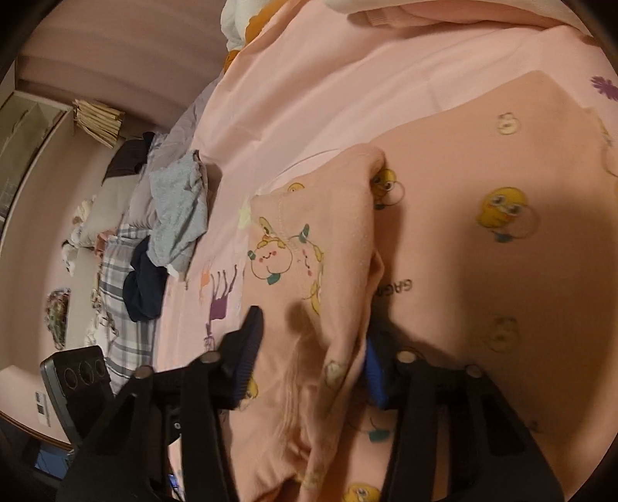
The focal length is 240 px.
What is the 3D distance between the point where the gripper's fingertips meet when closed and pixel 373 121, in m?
0.134

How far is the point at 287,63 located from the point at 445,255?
10.09 inches

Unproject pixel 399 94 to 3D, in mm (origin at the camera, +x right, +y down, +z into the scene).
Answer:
(61, -108, 125)

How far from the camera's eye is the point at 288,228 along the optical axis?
0.145 metres

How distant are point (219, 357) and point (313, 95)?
257 mm

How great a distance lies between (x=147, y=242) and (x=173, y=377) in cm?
54.3

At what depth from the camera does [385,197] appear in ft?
0.381

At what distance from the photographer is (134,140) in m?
0.884

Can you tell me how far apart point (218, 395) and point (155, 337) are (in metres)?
0.693

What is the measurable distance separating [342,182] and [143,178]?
810 mm

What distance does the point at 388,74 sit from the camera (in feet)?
0.447

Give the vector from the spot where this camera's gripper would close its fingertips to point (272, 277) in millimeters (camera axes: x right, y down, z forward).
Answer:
(-24, -21, 20)

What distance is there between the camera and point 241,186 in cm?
29.1

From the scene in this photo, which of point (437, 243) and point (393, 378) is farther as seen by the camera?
point (437, 243)

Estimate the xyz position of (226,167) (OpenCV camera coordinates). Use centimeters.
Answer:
(-14.3, -14.9, 37.1)

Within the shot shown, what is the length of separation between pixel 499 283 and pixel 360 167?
0.082 metres

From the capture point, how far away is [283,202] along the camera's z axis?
151 mm

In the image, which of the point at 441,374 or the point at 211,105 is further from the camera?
the point at 211,105

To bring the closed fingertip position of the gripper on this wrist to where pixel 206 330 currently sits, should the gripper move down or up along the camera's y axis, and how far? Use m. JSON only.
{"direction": "down", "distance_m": 0.060}

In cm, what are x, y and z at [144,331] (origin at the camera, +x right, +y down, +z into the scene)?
(-50.5, 24.0, 56.6)

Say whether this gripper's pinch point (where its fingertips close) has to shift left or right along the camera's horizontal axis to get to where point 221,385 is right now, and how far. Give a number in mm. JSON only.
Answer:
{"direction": "left", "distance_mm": 31}

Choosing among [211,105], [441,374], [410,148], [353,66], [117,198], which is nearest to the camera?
[441,374]

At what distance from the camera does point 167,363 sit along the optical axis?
39.5cm

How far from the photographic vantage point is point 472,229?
0.078 m

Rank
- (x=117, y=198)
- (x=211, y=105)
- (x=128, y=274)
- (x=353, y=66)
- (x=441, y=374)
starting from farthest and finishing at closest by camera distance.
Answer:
1. (x=117, y=198)
2. (x=128, y=274)
3. (x=211, y=105)
4. (x=353, y=66)
5. (x=441, y=374)

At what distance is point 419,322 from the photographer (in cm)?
8.7
